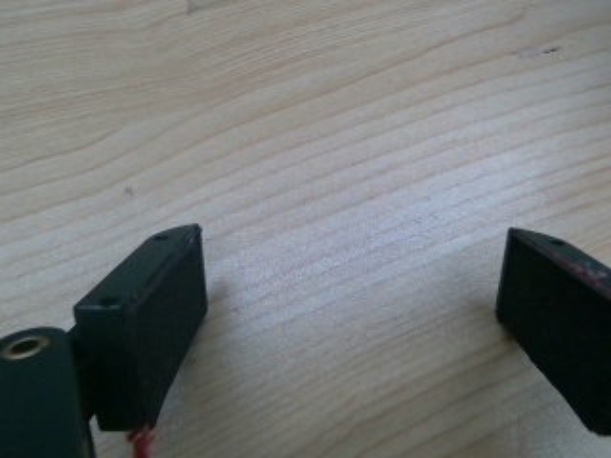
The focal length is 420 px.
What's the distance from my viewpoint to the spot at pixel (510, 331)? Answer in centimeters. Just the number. 9.7
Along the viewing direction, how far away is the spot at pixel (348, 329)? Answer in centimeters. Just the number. 10.4
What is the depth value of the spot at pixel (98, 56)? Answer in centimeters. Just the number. 15.0
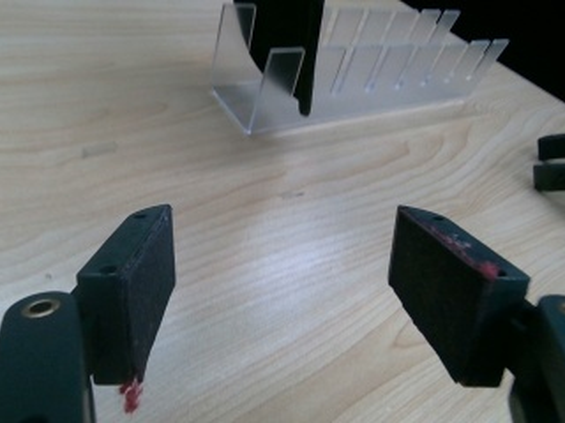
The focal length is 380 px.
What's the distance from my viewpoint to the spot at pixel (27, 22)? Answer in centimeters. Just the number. 30.3
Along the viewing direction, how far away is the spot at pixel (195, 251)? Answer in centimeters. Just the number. 20.4
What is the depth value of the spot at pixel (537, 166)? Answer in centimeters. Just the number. 34.7
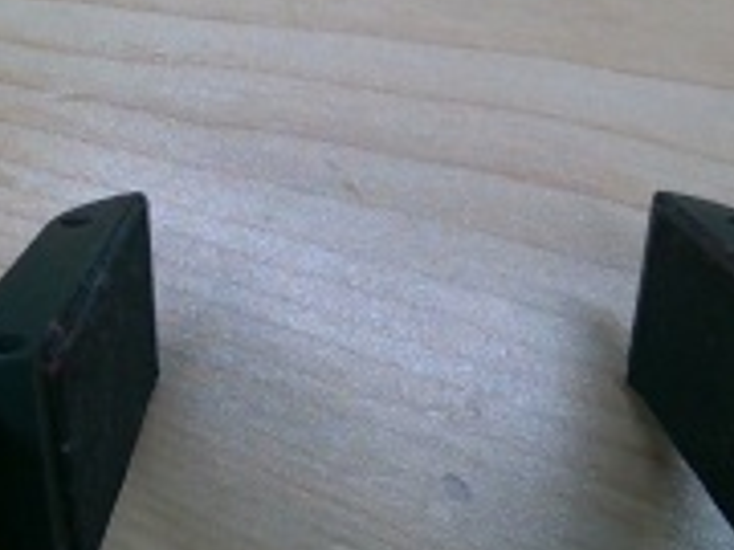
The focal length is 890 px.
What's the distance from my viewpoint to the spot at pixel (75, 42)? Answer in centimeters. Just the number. 12.8
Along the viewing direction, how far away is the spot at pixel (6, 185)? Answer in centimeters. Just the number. 11.7
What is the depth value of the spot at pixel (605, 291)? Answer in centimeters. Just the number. 11.3
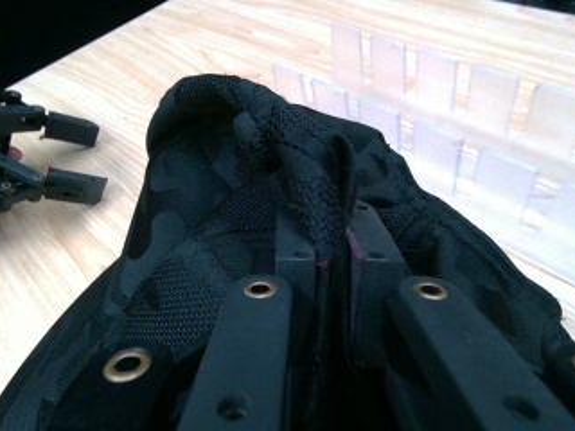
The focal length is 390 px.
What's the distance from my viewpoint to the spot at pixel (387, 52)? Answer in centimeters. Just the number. 27.6
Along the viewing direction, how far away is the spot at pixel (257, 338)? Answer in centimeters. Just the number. 5.9
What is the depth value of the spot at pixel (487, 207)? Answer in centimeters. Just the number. 21.8
